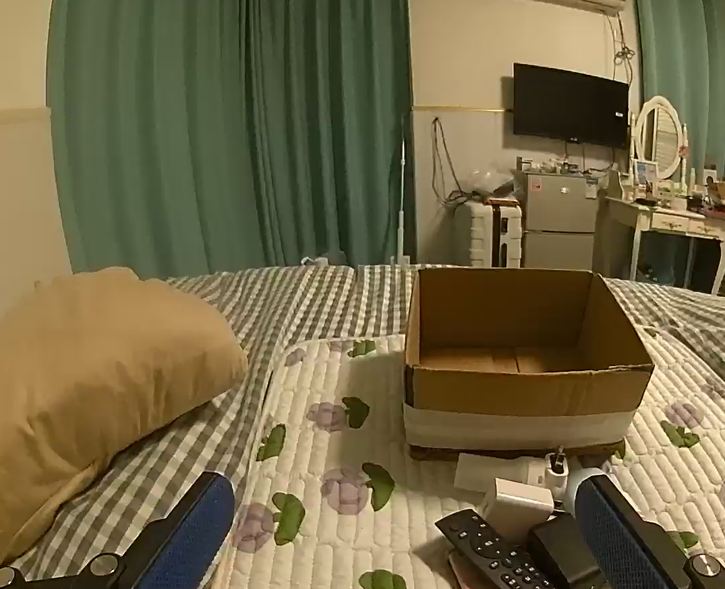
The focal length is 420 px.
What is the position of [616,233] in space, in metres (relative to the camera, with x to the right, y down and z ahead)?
(1.337, -0.373, 1.909)

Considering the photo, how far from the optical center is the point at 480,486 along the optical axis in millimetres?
288

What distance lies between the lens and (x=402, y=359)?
461 millimetres

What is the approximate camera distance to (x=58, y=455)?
20.4cm

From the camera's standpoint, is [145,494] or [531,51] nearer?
[145,494]

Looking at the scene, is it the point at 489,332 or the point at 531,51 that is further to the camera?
the point at 531,51

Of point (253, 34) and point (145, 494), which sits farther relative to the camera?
point (253, 34)

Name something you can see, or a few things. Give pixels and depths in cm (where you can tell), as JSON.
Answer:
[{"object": "black adapter", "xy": [562, 551], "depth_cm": 21.2}, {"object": "black remote", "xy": [521, 579], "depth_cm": 19.8}, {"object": "tan pillow", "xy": [48, 409]}]

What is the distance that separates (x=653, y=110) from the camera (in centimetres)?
176.4

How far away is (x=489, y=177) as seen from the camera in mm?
1870

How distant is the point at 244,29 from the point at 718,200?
275.1cm

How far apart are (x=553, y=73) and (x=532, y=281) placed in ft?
6.709

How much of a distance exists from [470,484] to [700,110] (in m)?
2.692

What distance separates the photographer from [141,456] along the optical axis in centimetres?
26.4

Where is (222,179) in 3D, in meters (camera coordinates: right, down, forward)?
(-0.640, -0.536, 1.777)

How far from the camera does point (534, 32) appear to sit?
6.034 ft

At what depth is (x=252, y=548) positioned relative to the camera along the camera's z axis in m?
0.239

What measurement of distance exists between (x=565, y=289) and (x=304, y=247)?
6.611ft
